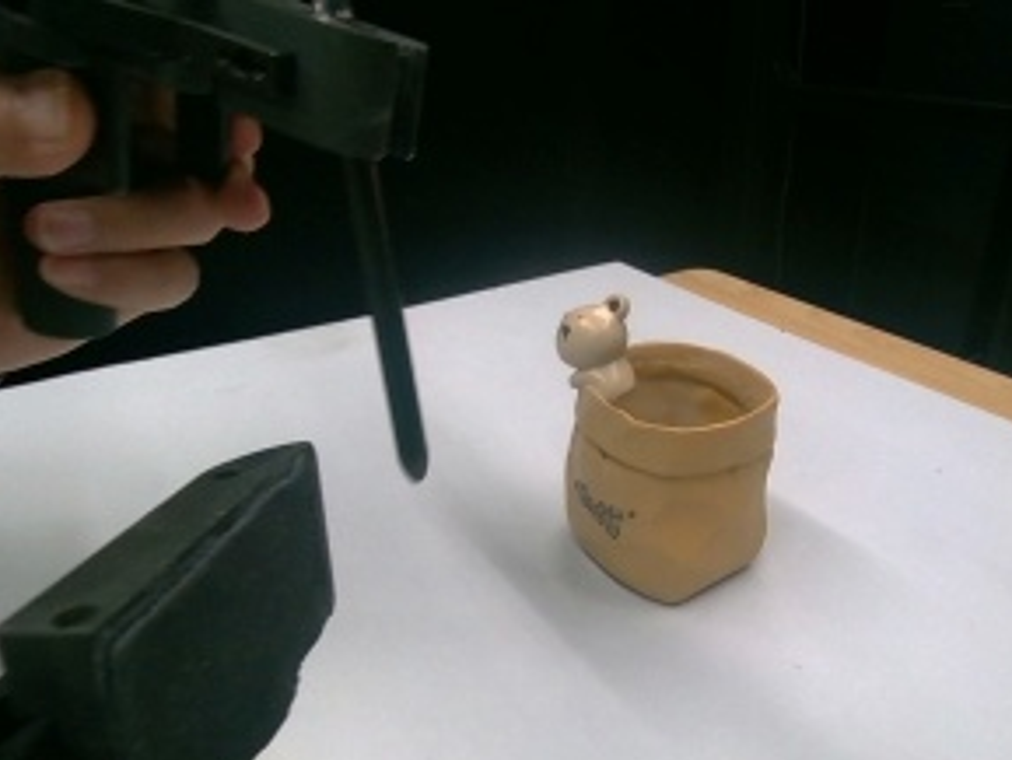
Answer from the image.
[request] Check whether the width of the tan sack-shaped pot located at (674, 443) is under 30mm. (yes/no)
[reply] no
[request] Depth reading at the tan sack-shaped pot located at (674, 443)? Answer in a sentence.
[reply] The tan sack-shaped pot located at (674, 443) appears at a camera distance of 257mm.
